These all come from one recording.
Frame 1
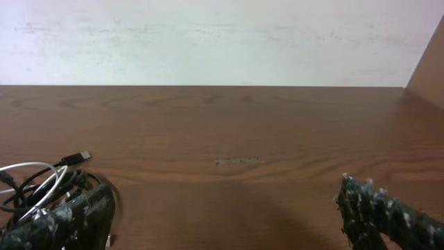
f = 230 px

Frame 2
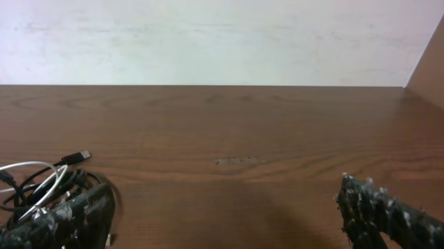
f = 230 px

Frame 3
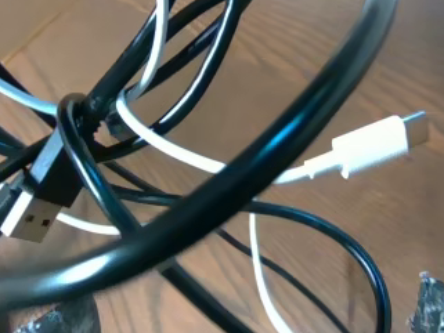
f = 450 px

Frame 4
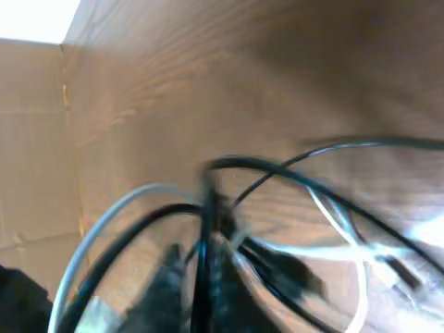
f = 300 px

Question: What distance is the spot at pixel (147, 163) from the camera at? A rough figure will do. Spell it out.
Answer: fifty centimetres

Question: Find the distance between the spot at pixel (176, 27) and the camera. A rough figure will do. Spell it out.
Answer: thirty-nine centimetres

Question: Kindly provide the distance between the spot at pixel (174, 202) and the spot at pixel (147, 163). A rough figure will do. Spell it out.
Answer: ten centimetres

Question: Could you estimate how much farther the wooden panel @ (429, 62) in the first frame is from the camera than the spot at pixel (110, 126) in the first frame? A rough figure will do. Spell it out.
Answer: thirteen centimetres

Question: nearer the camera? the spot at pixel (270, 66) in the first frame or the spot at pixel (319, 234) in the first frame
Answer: the spot at pixel (319, 234) in the first frame

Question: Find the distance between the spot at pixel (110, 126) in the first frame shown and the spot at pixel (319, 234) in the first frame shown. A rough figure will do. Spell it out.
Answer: thirty-nine centimetres

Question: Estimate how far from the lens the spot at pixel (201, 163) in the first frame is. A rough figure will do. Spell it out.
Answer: thirty-five centimetres

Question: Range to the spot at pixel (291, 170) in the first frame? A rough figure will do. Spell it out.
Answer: thirty-four centimetres

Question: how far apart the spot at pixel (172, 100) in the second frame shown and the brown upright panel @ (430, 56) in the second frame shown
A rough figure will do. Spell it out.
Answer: sixty-five centimetres

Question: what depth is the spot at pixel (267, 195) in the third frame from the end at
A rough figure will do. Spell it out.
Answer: thirty centimetres

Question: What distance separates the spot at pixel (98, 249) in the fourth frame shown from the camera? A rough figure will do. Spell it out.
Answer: seventy-six centimetres

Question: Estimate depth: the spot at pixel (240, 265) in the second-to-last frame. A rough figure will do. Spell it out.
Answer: thirty-five centimetres

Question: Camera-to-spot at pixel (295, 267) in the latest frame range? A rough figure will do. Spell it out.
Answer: twenty-nine centimetres

